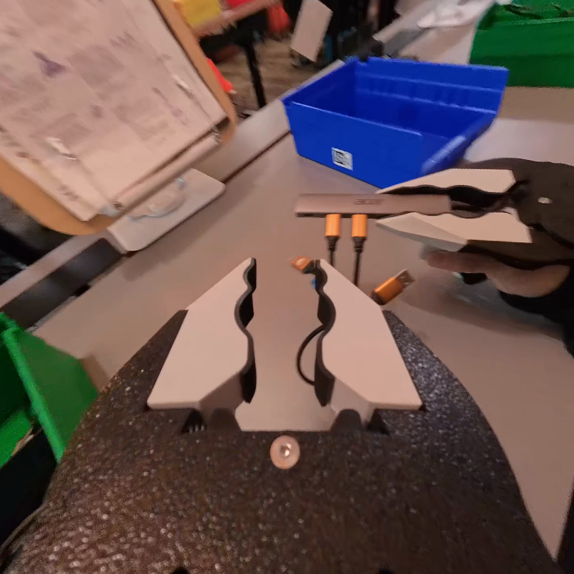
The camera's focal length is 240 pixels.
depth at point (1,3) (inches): 10.1
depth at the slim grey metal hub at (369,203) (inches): 7.8
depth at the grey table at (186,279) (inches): 14.8
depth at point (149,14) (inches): 13.2
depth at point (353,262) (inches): 13.4
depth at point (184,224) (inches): 17.9
